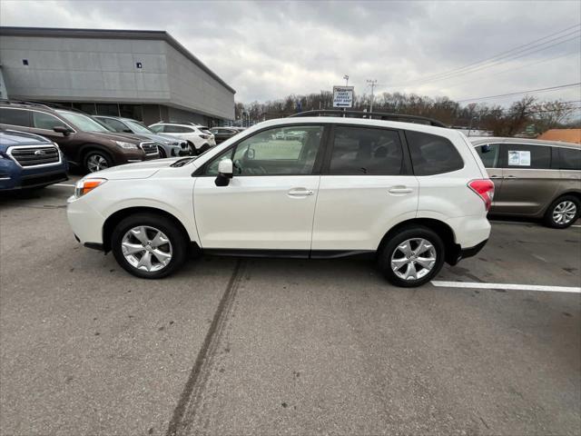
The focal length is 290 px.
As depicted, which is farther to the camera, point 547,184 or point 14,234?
point 547,184

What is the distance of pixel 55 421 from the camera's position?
1682mm

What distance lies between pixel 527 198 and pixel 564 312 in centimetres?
336

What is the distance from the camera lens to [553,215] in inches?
233

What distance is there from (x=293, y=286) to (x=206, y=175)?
1.52 metres

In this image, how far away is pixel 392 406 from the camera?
6.23 ft

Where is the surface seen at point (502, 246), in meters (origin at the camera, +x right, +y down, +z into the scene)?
(3.50, 0.47, 4.80)

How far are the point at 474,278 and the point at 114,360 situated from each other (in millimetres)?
3945

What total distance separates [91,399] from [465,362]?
2.68m

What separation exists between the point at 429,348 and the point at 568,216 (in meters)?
5.85

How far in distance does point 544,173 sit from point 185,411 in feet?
23.1

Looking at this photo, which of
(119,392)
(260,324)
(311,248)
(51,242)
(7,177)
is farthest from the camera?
(7,177)

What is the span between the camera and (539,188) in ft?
18.4

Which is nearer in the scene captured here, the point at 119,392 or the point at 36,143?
the point at 119,392

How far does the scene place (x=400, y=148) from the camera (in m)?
3.04

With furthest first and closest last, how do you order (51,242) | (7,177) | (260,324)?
(7,177) → (51,242) → (260,324)

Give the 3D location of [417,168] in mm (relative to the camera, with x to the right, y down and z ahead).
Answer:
(1315, -514, 3018)

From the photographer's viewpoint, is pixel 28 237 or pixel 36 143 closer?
pixel 28 237

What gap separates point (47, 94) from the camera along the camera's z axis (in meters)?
29.4

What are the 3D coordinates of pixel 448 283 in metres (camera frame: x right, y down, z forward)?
(1.91, 0.79, 3.50)

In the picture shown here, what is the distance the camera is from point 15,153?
16.5ft

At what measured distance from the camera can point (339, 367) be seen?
7.18 ft

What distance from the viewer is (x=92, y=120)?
8398 mm
